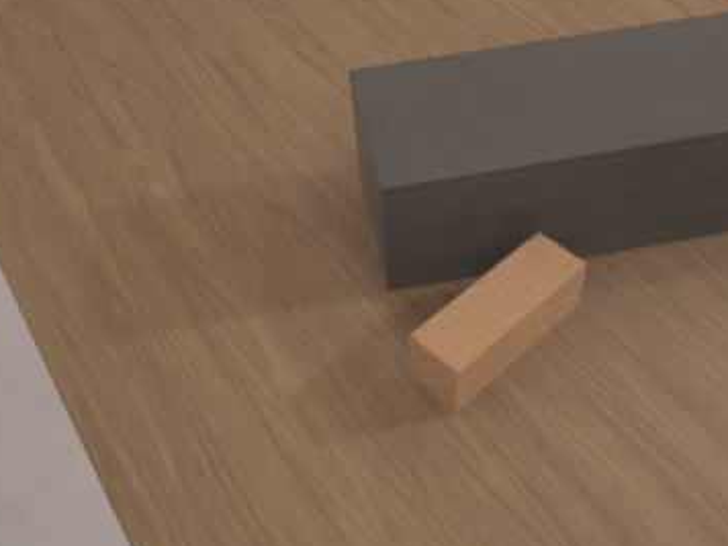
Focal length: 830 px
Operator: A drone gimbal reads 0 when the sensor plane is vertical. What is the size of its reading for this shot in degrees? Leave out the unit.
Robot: 49
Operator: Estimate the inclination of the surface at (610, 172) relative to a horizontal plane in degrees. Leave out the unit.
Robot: 90
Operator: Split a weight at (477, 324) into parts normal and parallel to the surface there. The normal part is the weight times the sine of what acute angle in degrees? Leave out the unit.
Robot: 90
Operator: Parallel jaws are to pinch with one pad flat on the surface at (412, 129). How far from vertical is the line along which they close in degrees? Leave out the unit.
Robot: 0
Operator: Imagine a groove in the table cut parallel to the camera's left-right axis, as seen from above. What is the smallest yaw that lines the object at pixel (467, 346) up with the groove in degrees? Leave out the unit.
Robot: 42
